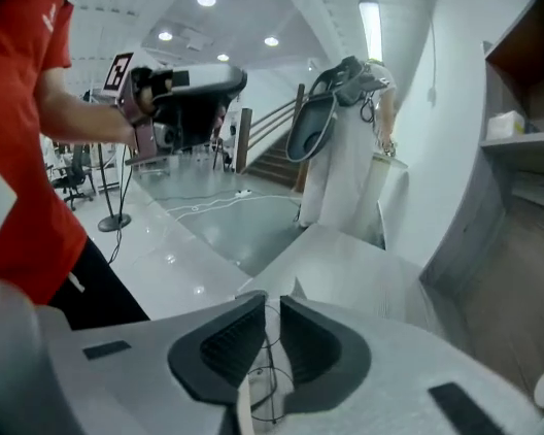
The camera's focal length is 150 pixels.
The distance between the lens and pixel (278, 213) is 1.687 m.
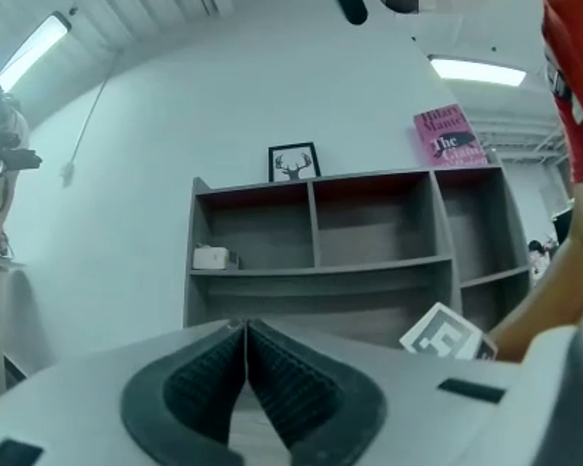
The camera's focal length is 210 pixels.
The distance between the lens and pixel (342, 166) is 0.672 m.
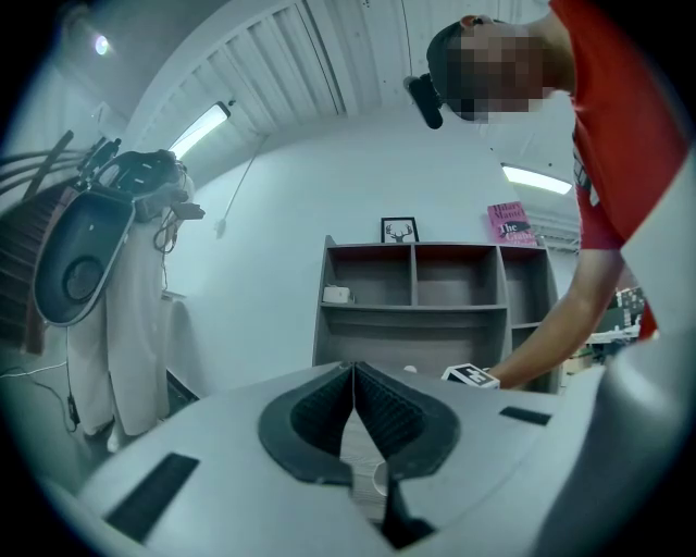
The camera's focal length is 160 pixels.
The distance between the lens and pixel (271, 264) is 0.814 m.
